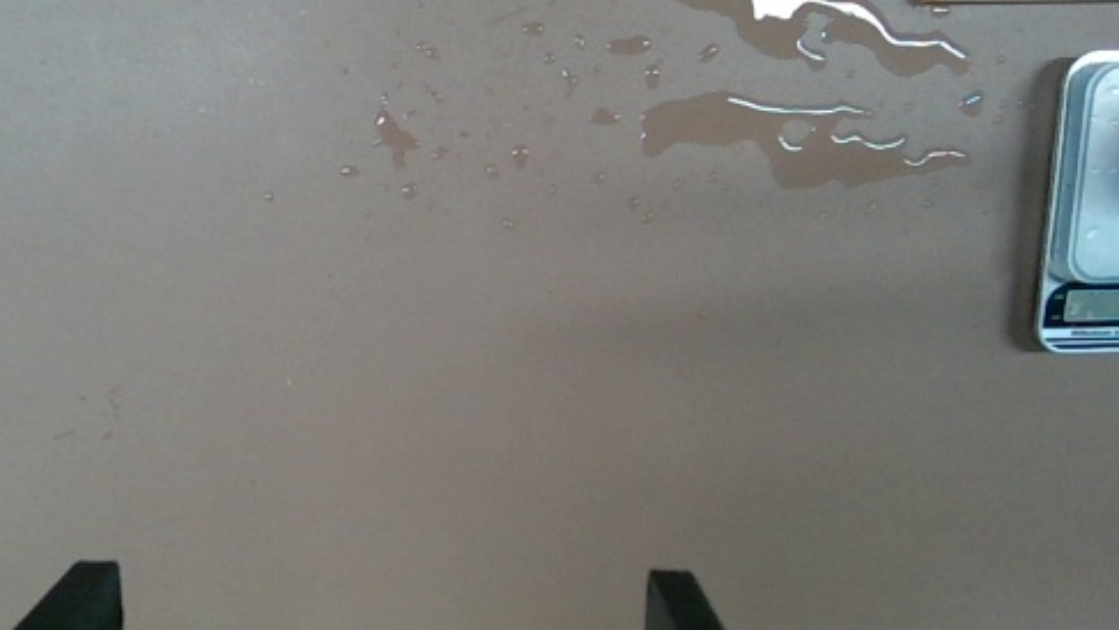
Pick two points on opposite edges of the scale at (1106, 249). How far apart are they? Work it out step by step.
True size ≈ 20.2 cm
Edge pixels: (1102, 51), (1102, 350)
Size in the image = 350 - 51 = 299 px
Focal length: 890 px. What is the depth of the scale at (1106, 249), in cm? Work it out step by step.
Depth = focal length · true size / size in the image = 890 · 20.2 / 299 = 60.1 cm
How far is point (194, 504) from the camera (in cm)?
65.5
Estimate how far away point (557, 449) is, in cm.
64.7
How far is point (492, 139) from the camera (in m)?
0.602
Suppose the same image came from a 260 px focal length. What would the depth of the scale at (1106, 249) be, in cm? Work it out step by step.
Depth = focal length · true size / size in the image = 260 · 20.2 / 299 = 17.6 cm
